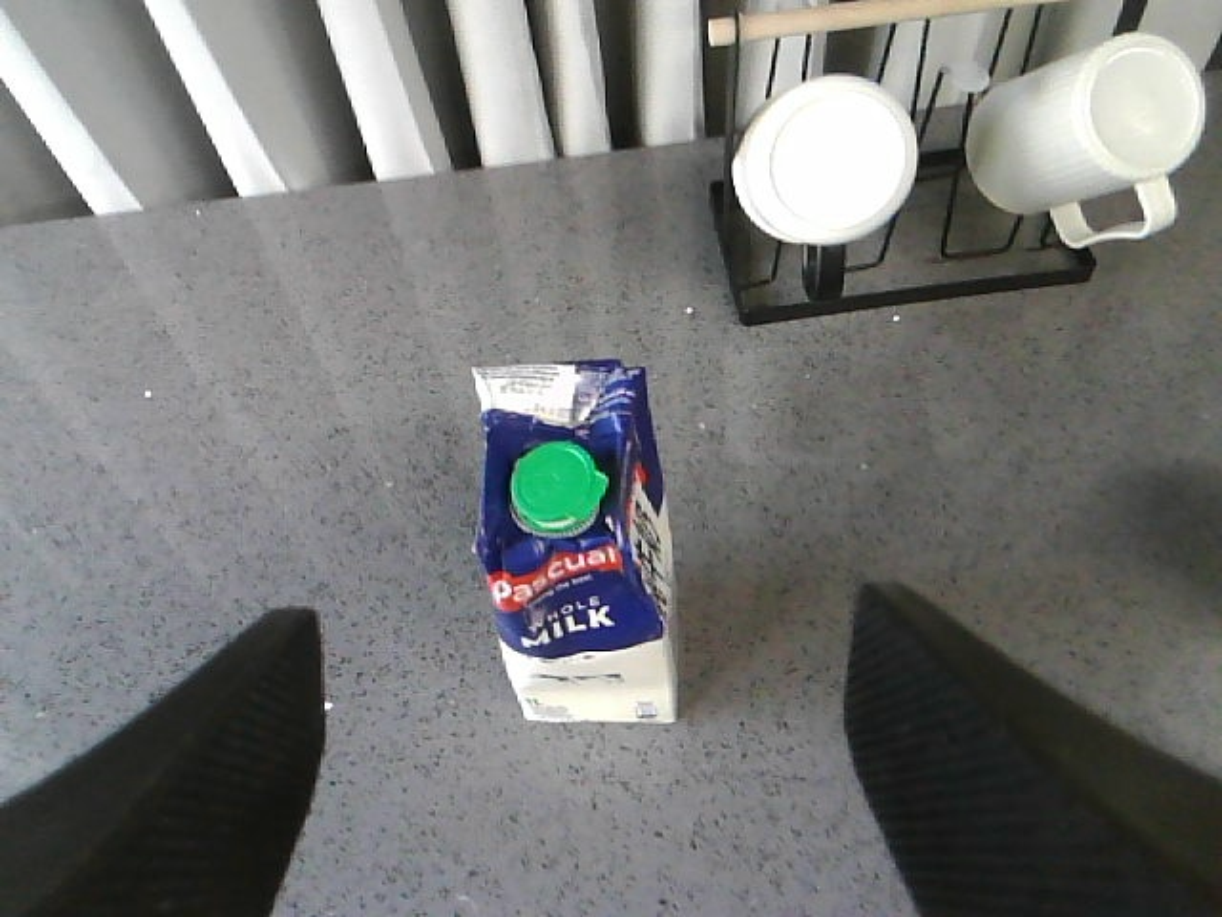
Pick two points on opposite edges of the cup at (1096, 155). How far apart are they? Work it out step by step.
True span ~ 10.3 cm
Opposite edges: (1059, 62), (1129, 237)
Apparent span = sqrt((1129 - 1059)**2 + (237 - 62)**2) = 188 px
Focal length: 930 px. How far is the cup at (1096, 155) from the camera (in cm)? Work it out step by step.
Distance from the camera = focal length * true span / apparent span = 930 * 10.3 / 188 = 51.0 cm
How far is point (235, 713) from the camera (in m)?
0.085
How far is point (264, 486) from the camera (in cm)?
56.6
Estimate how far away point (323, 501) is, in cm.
55.6
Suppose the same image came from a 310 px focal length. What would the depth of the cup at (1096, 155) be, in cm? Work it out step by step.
Distance from the camera = focal length * true span / apparent span = 310 * 10.3 / 188 = 17.0 cm
